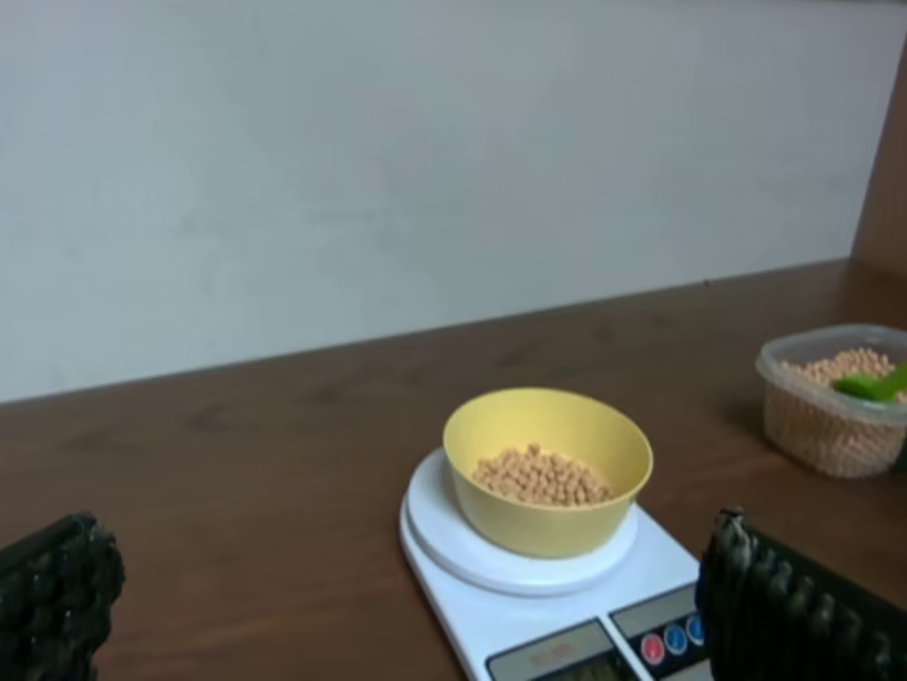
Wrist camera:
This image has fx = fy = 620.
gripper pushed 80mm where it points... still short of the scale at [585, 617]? yes
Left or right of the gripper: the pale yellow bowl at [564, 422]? right
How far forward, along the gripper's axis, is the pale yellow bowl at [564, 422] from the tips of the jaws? 26.6cm
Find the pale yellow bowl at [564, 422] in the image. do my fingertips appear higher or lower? lower
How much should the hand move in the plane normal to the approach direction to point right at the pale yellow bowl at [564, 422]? 9.7cm right and 15.2cm down
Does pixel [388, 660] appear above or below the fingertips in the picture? below
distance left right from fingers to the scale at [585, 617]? 8.8cm right
